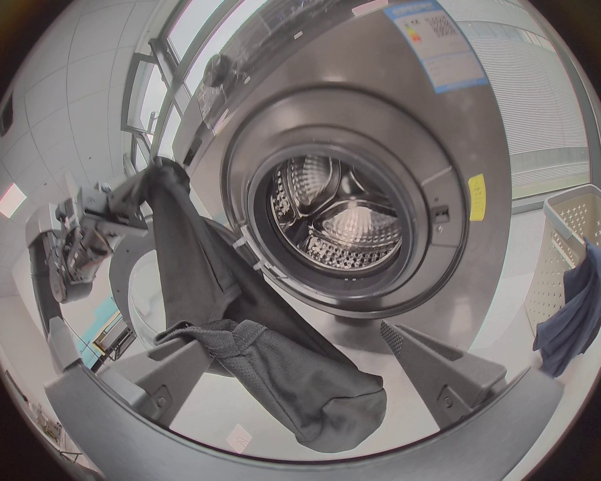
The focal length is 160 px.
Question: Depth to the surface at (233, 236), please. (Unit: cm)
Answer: around 37.2 cm

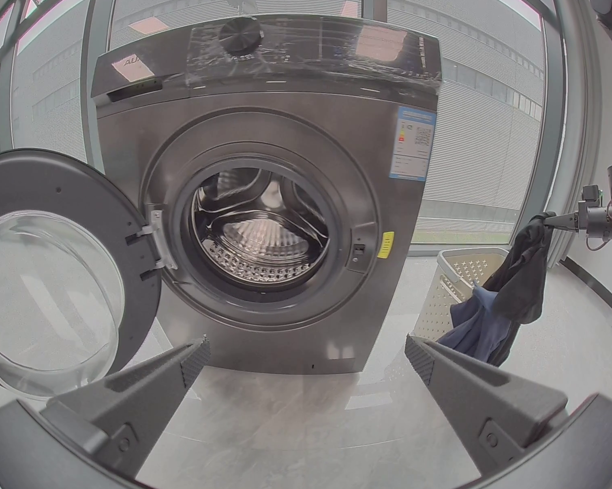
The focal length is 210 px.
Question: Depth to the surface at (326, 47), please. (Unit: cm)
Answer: around 21.0 cm

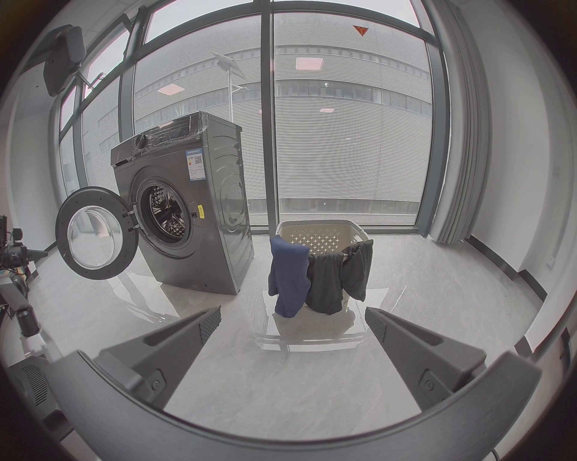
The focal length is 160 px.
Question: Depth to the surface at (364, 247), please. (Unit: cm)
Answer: around 53.7 cm

